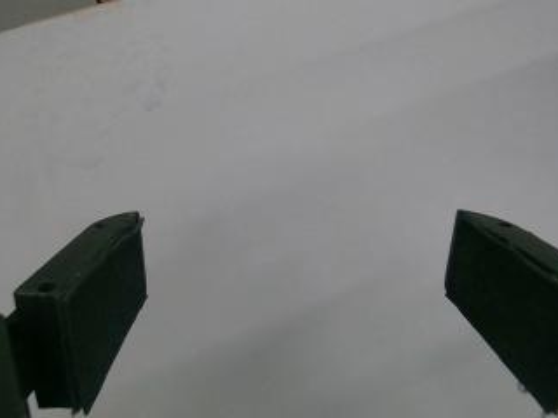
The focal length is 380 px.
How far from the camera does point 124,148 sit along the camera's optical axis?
0.708ft

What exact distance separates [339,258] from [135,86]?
190 millimetres

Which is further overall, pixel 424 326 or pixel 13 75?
pixel 13 75

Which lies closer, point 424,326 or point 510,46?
point 424,326

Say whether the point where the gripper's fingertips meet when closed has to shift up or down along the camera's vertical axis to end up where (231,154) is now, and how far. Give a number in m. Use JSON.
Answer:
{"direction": "up", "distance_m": 0.038}

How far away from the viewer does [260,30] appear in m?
0.287

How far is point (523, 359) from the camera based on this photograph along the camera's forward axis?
0.076 metres

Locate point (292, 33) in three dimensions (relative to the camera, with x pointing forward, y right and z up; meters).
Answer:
(0.279, 0.009, 0.129)

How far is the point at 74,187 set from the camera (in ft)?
0.655

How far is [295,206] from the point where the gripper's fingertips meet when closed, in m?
0.067

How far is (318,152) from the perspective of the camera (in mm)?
201

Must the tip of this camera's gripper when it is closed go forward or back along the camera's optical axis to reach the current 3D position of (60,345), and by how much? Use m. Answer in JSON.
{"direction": "back", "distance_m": 0.053}

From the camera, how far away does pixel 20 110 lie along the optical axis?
0.825 ft

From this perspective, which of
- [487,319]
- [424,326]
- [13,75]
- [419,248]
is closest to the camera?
[487,319]

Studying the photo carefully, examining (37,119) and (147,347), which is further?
(37,119)

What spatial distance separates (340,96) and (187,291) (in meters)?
0.146

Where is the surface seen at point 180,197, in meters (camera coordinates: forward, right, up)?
(0.189, -0.050, 0.006)

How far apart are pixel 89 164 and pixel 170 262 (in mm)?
89

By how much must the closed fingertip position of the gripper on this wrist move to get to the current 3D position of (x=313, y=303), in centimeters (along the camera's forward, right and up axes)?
(3.5, 1.1, -3.0)

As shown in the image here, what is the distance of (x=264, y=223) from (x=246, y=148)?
0.052 metres

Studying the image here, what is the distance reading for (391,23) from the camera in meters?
0.275

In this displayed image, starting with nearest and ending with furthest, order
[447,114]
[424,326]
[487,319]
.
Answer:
[487,319] → [424,326] → [447,114]

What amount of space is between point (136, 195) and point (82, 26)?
0.226 meters

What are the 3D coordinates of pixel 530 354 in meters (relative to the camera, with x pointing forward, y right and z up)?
(0.075, 0.048, -0.028)

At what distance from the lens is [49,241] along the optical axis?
0.178 meters

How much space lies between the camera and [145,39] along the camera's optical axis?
297 mm

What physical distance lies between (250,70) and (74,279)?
21.9 centimetres
